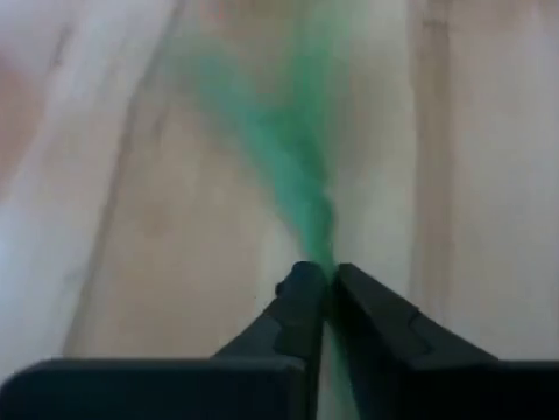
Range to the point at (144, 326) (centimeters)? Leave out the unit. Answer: 11
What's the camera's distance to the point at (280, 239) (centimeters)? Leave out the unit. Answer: 12
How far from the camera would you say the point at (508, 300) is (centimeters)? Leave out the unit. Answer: 11
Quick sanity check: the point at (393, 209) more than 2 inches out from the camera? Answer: yes
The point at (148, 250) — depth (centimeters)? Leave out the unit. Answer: 12
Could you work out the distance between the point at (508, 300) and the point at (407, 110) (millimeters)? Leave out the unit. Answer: 68
